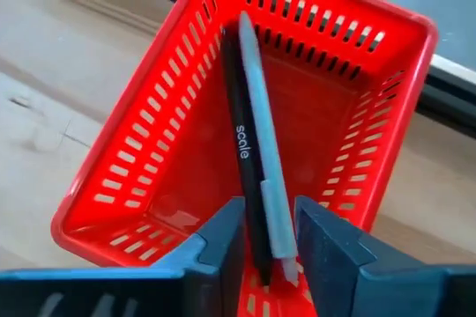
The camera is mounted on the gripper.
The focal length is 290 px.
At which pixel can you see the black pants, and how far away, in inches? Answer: I'd need a view that shows the black pants, and this one doesn't.
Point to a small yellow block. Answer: I can't tell, because I don't see any small yellow block.
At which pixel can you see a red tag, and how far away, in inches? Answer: I can't see the red tag here.
